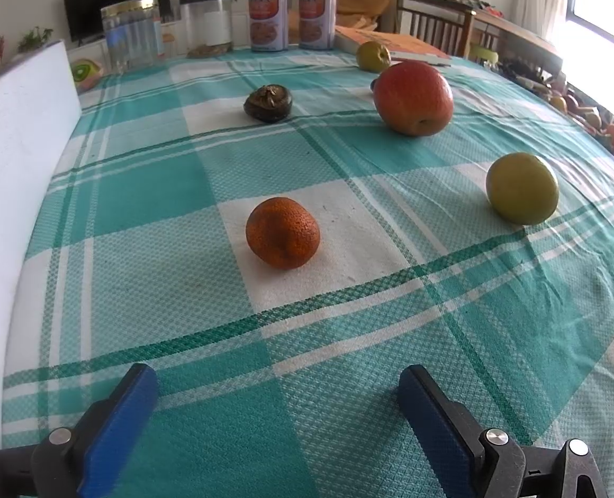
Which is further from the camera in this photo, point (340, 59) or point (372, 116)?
point (340, 59)

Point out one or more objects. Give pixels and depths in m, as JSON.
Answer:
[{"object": "mandarin", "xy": [282, 232], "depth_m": 0.130}, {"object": "red apple", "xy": [414, 98], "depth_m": 0.223}, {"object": "green checked tablecloth", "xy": [332, 458], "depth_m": 0.091}, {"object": "book", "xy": [406, 45], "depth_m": 0.512}, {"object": "small yellow-green fruit", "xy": [373, 56], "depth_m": 0.384}, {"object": "jar", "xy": [131, 35], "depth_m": 0.364}]

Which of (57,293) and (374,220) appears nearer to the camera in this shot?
(57,293)

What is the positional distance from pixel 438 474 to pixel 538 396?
0.07m

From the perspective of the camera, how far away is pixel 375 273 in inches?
5.85

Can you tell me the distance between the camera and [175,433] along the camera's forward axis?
92 mm

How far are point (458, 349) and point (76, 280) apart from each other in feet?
0.59

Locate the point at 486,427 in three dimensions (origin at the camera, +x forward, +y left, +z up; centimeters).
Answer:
(9.7, -7.1, -6.5)

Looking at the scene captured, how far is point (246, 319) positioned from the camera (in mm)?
127

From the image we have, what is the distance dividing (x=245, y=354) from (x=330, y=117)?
0.719 ft

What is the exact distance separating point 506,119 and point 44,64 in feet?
1.69

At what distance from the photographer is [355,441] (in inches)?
3.74

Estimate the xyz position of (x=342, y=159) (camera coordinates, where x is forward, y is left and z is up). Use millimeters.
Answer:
(216, -25, 61)

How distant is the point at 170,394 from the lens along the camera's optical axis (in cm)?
10.2

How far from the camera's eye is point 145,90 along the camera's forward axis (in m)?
0.33

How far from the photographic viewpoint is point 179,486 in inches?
3.10

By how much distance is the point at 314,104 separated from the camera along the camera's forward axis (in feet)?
0.95

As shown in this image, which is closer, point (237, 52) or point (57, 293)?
point (57, 293)
